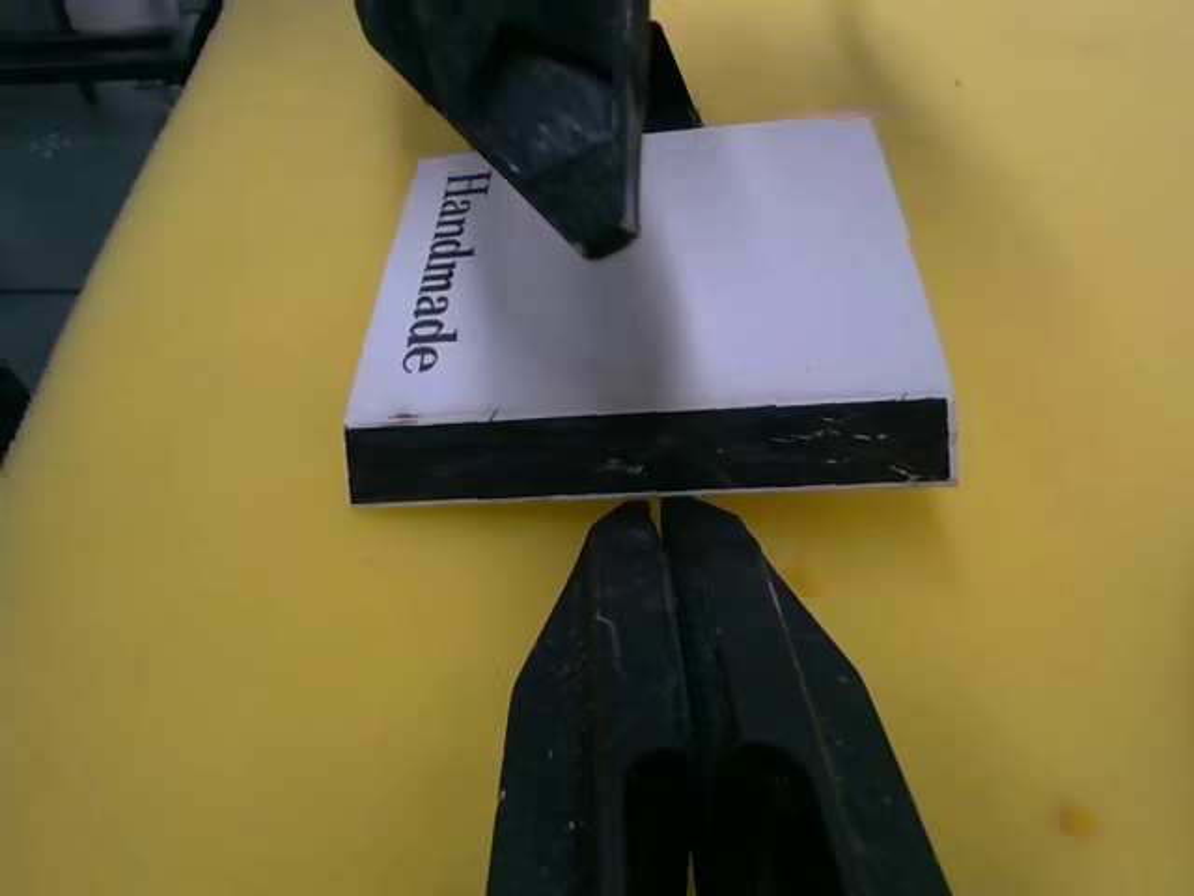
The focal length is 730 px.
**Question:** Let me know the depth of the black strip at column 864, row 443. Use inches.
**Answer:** 3.8

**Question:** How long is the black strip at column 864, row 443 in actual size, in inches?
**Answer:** 3.3

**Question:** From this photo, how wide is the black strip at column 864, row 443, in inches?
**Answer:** 0.4

